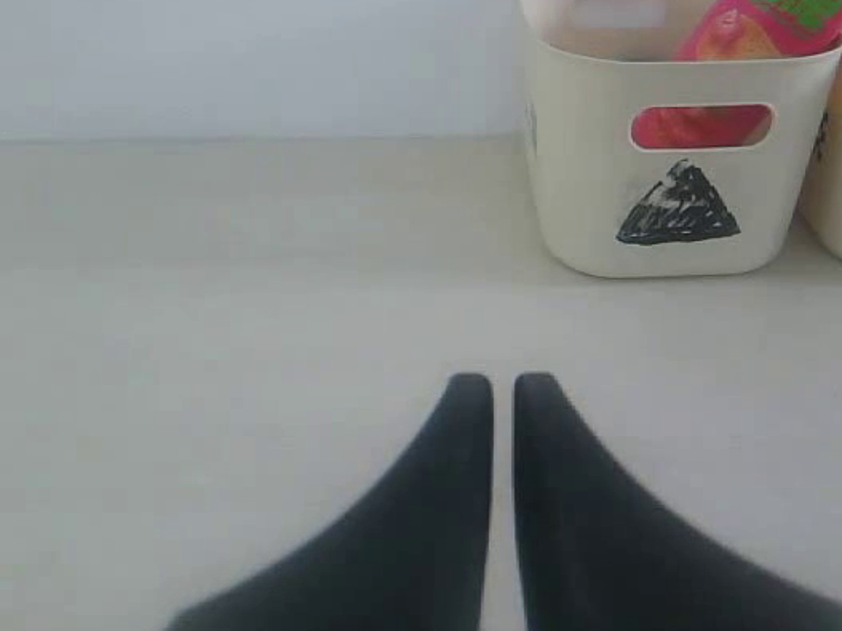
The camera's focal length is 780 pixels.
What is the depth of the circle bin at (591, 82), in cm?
44.6
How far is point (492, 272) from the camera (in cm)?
49.9
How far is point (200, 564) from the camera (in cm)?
31.6
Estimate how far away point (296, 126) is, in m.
0.670
